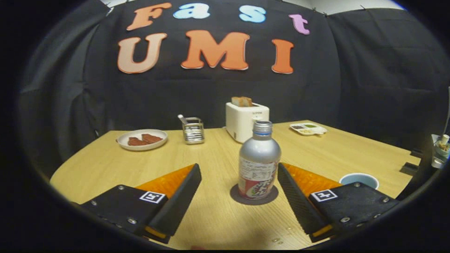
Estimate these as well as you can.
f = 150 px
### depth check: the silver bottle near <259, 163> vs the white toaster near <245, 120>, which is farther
The white toaster.

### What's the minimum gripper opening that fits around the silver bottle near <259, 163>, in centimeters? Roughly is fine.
6 cm.

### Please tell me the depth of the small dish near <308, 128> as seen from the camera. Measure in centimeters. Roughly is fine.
59 cm.

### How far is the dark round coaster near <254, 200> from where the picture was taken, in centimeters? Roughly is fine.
22 cm.

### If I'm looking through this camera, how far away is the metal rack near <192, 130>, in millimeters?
468 mm.

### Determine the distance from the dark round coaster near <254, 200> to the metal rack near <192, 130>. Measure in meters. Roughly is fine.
0.32 m.

